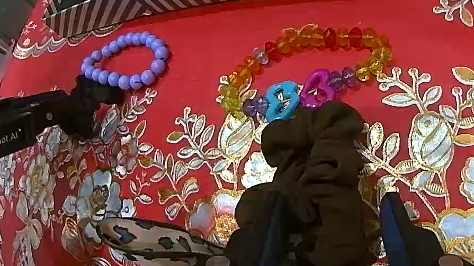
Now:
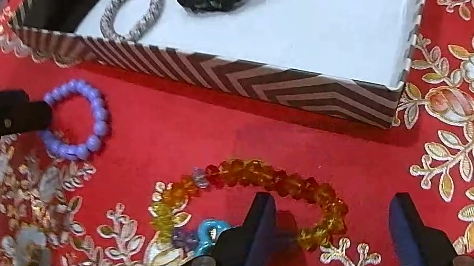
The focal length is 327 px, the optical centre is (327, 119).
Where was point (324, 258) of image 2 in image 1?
[382, 87]
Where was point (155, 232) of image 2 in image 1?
[226, 116]
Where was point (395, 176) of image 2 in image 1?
[422, 16]
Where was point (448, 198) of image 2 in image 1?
[470, 24]
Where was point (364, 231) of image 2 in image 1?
[409, 58]
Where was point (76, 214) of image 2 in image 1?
[141, 137]
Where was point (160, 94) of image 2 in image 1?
[208, 16]
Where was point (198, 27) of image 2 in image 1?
out of view
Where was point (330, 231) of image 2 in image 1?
[382, 62]
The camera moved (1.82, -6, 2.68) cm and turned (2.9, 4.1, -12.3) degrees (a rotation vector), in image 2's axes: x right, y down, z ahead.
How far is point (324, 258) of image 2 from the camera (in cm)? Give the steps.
Same point in image 1: (382, 87)
Lens distortion: too large to triangulate
Depth by eye ≈ 12.6 cm
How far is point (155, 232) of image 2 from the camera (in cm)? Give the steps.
Same point in image 1: (226, 116)
Lens distortion: too large to triangulate
Depth by eye ≈ 13.4 cm
